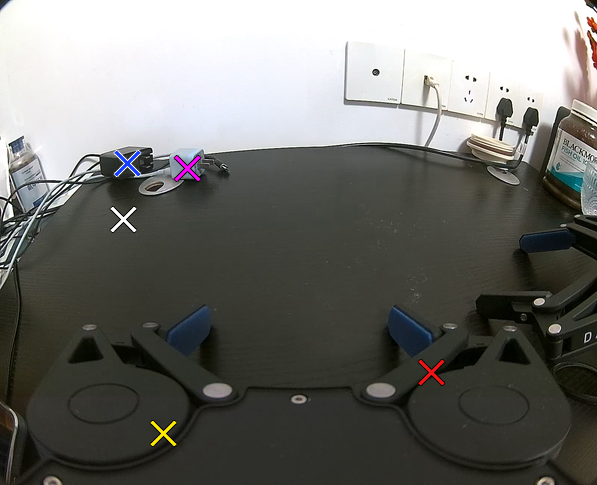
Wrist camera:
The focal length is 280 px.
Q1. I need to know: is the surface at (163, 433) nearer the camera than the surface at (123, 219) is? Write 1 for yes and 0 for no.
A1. 1

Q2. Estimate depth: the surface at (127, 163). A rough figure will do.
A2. 293 mm

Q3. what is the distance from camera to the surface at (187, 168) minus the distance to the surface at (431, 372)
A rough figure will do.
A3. 219 mm

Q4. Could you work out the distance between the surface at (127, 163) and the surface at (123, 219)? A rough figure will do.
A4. 101 mm

